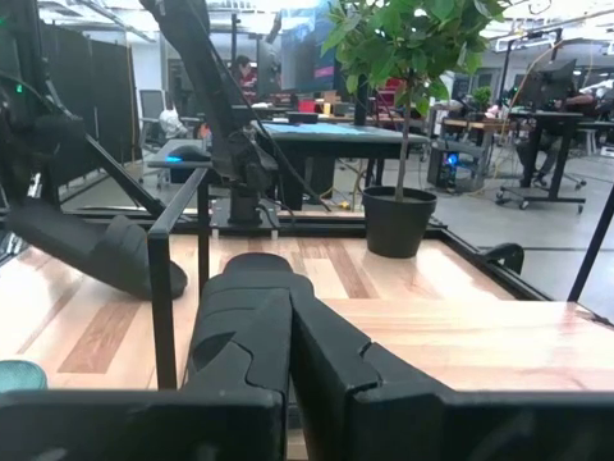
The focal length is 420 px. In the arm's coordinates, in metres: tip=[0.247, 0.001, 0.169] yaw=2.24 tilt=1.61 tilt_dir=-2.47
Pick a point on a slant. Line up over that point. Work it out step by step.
Slant: pixel (95, 250)
Spot straight below the gripper: below the image
Offset right in the image ≈ -0.186 m
Offset up in the image ≈ 0.364 m
Image right, in the arm's axes = (cos(yaw), sin(yaw)) = (cos(2.24), sin(2.24)) = (-0.620, 0.784)
Image up, in the arm's axes = (-sin(yaw), cos(yaw)) = (-0.784, -0.620)
Move = offset right × image right + offset up × image up = -0.186 × (-0.620, 0.784) + 0.364 × (-0.784, -0.620) = (-0.170, -0.372) m
Goal = tip + move = (0.247, 0.001) + (-0.170, -0.372) = (0.077, -0.371) m
Distance to move = √((-0.170)² + (-0.372)²) = 0.409 m
Lined up before the move (within 0.02 m)? 0.409 ≥ 0.02, so no
